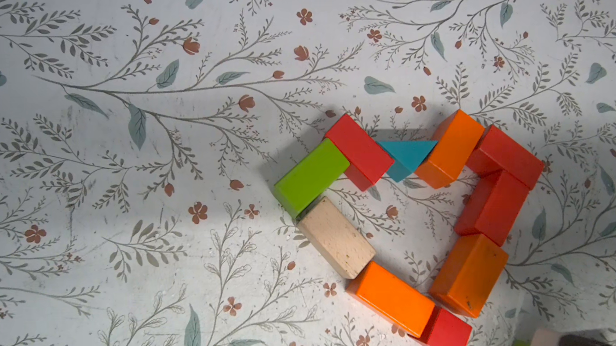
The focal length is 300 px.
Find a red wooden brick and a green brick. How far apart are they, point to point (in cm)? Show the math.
Red wooden brick: pixel (497, 154), depth ≈ 26.3 cm
Green brick: pixel (310, 178), depth ≈ 23.9 cm
Offset in the image plane ≈ 17.0 cm
Depth offset = 26.3 - 23.9 = 2.4 cm
Straight-line distance = sqrt(offset in the image plane^2 + depth offset^2) = sqrt(17.0^2 + 2.4^2) = 17.2 cm
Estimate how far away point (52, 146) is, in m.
0.249
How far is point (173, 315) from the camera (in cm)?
23.7
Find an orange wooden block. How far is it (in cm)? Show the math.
Position in the image: (377, 288)
Opposite edges: (359, 275), (427, 321)
Size in the image = sqrt((427 - 359)^2 + (321 - 275)^2) = 82 px
Actual size ≈ 6.2 cm
Depth = focal length * actual size / size in the image = 300 * 6.2 / 82 = 22.7 cm
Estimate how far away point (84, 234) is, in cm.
24.0
